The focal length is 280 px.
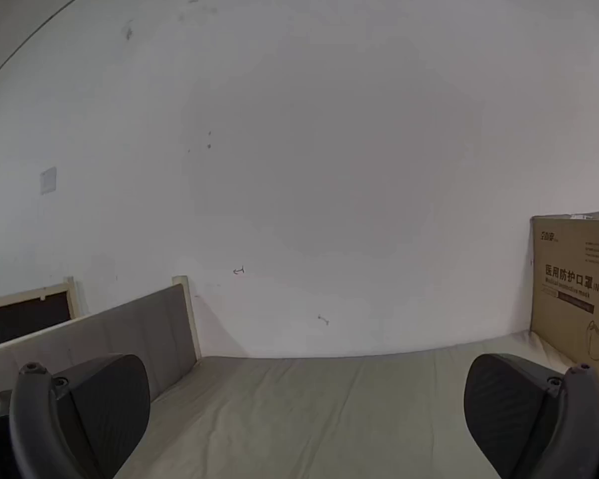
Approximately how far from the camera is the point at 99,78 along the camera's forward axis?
4.136ft

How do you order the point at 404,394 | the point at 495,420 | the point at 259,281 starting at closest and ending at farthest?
the point at 495,420 < the point at 404,394 < the point at 259,281

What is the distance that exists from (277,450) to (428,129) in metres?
1.176

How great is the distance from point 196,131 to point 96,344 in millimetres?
941

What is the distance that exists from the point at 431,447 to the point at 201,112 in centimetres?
144.8

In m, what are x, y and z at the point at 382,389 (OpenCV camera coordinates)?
(0.264, 0.487, 0.815)

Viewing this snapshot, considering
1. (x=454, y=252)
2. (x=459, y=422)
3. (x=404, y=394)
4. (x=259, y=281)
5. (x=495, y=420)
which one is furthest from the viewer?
(x=259, y=281)

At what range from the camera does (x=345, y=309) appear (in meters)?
1.087

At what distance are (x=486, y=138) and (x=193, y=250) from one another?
4.347ft

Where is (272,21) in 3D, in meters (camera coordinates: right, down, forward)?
(-0.130, -1.001, 1.051)

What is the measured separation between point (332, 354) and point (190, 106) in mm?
1257

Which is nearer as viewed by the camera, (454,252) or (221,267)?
(454,252)

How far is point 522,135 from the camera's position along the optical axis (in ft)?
2.938

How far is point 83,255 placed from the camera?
1.342 meters

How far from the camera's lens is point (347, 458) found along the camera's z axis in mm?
538

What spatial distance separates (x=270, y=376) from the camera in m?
0.988

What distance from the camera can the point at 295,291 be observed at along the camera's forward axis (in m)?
1.121

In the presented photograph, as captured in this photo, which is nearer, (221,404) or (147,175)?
(221,404)

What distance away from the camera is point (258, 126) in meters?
1.101

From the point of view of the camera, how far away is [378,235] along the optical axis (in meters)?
1.045

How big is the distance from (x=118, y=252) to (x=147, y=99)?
0.796m

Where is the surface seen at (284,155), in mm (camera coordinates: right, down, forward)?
(-61, -333, 1090)

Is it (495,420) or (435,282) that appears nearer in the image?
(495,420)
